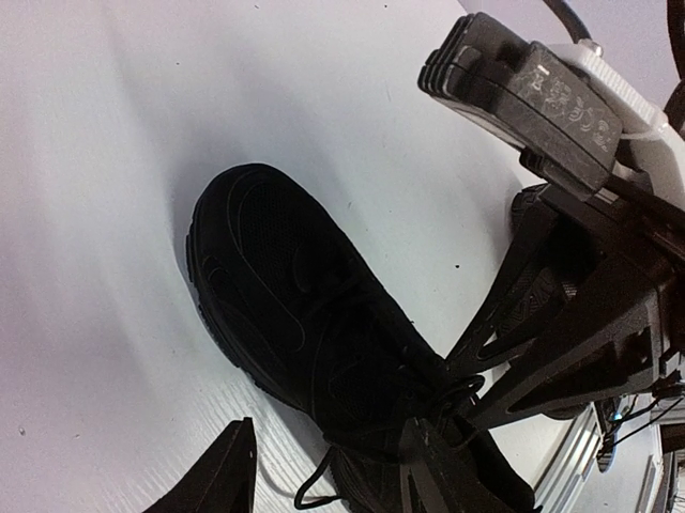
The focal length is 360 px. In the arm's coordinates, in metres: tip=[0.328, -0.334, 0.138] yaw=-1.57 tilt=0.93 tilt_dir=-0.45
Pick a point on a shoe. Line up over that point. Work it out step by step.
Shoe: at (293, 305)
Where the gripper would land: (222, 402)
Error right in the picture ~ 0.014 m
Error up in the picture ~ 0.051 m
Picture right, in the arm's axes = (cos(yaw), sin(yaw)) = (cos(-1.57), sin(-1.57)) = (0.001, -1.000)
Picture up, in the arm's axes = (-sin(yaw), cos(yaw)) = (1.000, 0.001)
Move = error right * picture right + error up * picture up = 0.014 * (0.001, -1.000) + 0.051 * (1.000, 0.001) = (0.051, -0.014) m
Goal = tip + move = (0.328, -0.334) + (0.051, -0.014) = (0.379, -0.348) m
Length of the move = sqrt(0.051**2 + (-0.014)**2) = 0.053 m
Lined up before moving (within 0.02 m)? 0.053 >= 0.02, so no
